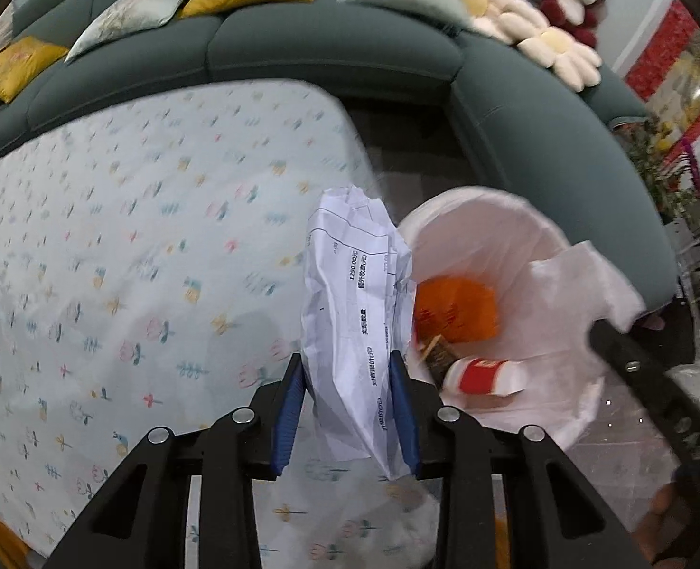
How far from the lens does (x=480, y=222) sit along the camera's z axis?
10.73 inches

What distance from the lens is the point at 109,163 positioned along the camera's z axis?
0.730 feet

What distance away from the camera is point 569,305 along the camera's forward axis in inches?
10.20

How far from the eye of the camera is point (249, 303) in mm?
196

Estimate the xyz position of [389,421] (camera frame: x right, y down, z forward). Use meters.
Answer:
(0.015, 0.051, 0.101)

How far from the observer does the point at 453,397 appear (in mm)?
330

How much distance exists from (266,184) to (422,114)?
3.346 ft

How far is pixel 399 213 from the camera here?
809 mm

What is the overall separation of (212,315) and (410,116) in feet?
3.665

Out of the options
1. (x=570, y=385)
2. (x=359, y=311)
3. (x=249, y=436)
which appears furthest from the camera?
(x=570, y=385)

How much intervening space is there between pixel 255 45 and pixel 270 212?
62.0 cm

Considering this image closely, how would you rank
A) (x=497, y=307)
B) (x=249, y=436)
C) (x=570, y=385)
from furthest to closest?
(x=497, y=307) > (x=570, y=385) > (x=249, y=436)

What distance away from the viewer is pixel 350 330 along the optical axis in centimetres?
10.4

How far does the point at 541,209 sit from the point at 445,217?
352 mm

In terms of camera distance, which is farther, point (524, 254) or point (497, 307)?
point (497, 307)

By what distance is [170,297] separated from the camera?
187 millimetres

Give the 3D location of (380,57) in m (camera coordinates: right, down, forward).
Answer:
(0.083, -0.590, 0.591)

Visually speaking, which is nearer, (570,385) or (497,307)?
(570,385)

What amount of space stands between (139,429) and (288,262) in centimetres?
16.8

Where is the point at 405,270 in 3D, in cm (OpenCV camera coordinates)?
(2.5, -0.6, 13.3)

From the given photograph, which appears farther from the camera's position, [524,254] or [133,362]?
[524,254]

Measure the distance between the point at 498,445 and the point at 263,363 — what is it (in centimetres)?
15.4

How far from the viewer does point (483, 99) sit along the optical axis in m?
0.558
